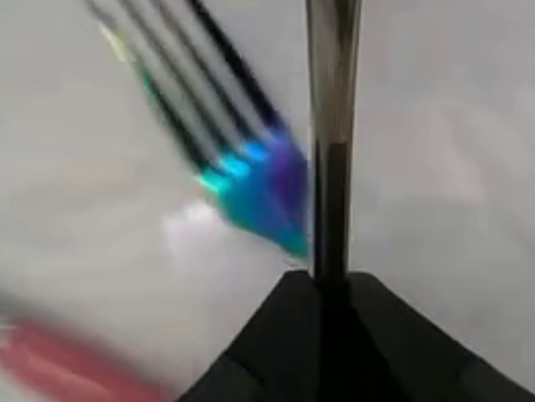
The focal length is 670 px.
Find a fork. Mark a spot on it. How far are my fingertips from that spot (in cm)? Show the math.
Where the fingertips would meet: at (332, 304), depth: about 10.9 cm
Fork: at (232, 140), depth: about 15.3 cm
Ahead = object depth - fingertip depth = 15.3 - 10.9 = 4.4 cm
Right of the fingertips: about -1.9 cm
Down from the fingertips: about -3.0 cm
Straight-line distance = sqrt(ahead^2 + right^2 + down^2) = sqrt(4.4^2 + (-1.9)^2 + (-3.0)^2) = 5.7 cm
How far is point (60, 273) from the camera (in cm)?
16.4
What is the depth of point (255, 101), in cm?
15.3
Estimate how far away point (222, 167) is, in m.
0.153
